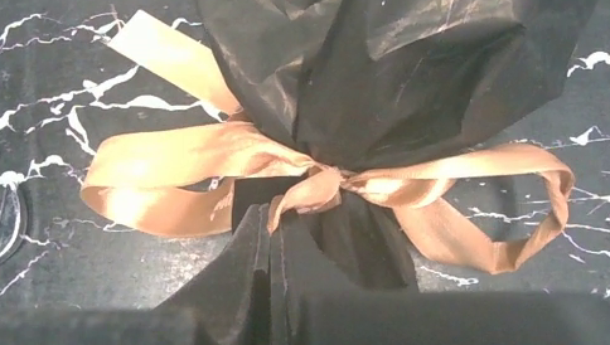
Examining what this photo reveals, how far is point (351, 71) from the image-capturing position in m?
0.184

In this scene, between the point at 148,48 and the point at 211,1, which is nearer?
the point at 211,1

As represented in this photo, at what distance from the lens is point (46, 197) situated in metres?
0.286

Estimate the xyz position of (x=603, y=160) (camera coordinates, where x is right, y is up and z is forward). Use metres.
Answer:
(0.143, 0.006, 0.268)

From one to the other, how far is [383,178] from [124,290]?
0.151 meters

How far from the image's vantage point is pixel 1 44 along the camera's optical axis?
0.297 metres

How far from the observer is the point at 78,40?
0.294 metres

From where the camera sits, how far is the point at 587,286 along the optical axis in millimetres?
262

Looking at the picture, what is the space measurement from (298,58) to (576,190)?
15.7cm

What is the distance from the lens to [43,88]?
0.293 m

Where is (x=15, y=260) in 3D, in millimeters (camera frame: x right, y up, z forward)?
(-153, -46, 283)

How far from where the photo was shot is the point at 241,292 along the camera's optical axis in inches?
3.39

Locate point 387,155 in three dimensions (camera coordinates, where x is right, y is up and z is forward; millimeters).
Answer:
(30, 7, 204)

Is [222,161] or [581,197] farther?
[581,197]

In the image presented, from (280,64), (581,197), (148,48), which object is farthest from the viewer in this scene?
(148,48)

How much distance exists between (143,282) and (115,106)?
0.094m

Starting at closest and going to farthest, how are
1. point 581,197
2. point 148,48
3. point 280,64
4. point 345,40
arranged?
point 345,40, point 280,64, point 581,197, point 148,48

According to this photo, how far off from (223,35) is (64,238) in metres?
0.151

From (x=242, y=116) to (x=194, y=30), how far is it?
0.186ft

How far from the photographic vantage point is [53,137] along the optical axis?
0.289 metres

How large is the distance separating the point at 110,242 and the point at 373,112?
16.4 cm

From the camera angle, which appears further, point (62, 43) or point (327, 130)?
point (62, 43)

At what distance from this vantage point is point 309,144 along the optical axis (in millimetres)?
207
